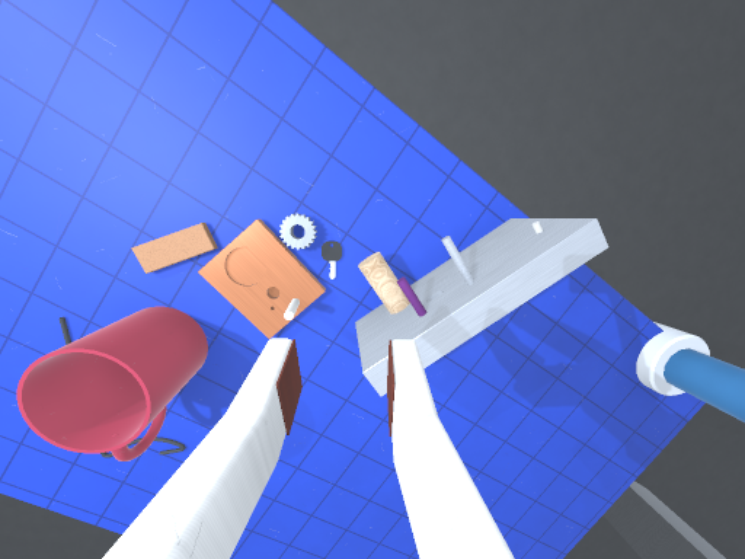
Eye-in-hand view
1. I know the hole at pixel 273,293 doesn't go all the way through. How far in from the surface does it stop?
0.3 in
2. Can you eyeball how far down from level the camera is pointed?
76°
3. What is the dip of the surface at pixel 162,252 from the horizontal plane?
0°
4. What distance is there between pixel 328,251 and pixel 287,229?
1.9 in
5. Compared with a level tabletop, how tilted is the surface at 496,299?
0°
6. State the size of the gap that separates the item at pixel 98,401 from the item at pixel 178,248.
1.5 in
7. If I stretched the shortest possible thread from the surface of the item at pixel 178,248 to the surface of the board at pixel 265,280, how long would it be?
0.2 in
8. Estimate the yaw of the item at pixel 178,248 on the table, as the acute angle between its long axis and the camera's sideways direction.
19°
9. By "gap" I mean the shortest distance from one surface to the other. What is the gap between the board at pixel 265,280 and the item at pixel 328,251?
0.5 in
